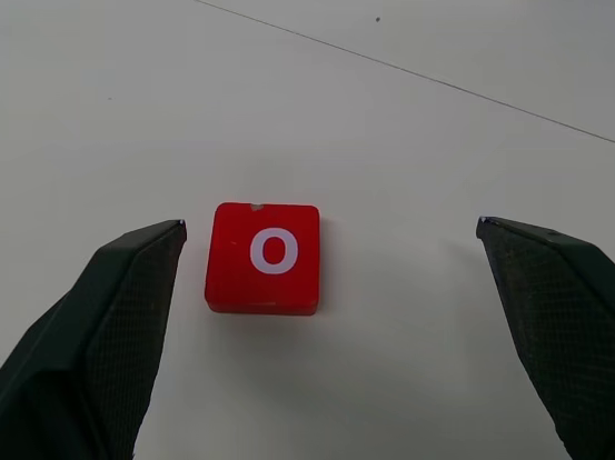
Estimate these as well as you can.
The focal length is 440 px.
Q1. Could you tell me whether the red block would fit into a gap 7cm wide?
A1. Yes

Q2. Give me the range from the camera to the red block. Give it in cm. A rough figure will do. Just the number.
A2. 12

